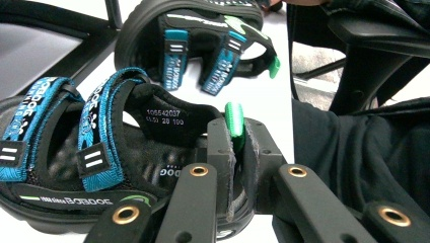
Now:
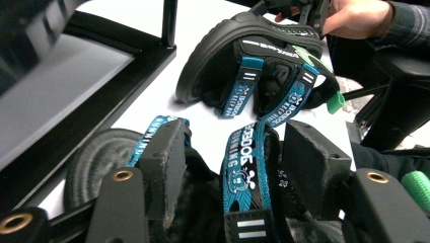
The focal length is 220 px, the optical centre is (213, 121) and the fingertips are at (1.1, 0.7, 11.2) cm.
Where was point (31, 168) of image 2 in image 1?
out of view
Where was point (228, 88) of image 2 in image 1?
[161, 61]
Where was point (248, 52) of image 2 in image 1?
[173, 25]
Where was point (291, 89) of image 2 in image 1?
[220, 57]
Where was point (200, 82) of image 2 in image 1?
[137, 58]
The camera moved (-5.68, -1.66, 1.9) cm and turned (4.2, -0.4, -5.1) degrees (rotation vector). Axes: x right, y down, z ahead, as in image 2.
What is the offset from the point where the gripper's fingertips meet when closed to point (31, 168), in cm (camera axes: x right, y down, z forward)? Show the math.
In image 1: out of view, so can't triangulate
Depth ≈ 14.3 cm
Right of the camera ≈ -12.0 cm
Down from the camera ≈ 3.1 cm
From the fingertips = (right, down, depth) − fingertips = (-12.0, 3.1, 14.3) − (1.1, 0.7, 11.2) = (-13.1, 2.4, 3.1) cm
Would closing now pinch that exact spot? no
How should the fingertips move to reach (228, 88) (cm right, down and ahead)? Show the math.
In image 1: (161, 61)
Lens distortion: small
Corrected for the turn = (161, 61) rotated by (-4.2, 0.4, 5.1) degrees = (168, 74)
Parallax in x = 168 − 228 = -60 px
Pixels from centre = 168 − 213 = -45 px
Depth = (focal length × move right − pixels from centre × move ahead) ÷ parallax = (220 × (-5.68) − (-45) × 1.9) ÷ (-60) = (-1249.6 − (-85.5)) ÷ (-60) = -1164.1 ÷ (-60) = 19.4 cm
Right of the camera = (x − centre x) × depth ÷ focal length = (228 − 213) × 19.4 ÷ 220 = 1.3 cm
Down from the camera = (y − centre y) × depth ÷ focal length = (88 − 121) × 19.4 ÷ 220 = -2.9 cm
From the fingertips = (right, down, depth) − fingertips = (1.3, -2.9, 19.4) − (1.1, 0.7, 11.2) = (0.2, -3.6, 8.2) cm
Would closing now pinch that exact spot? no
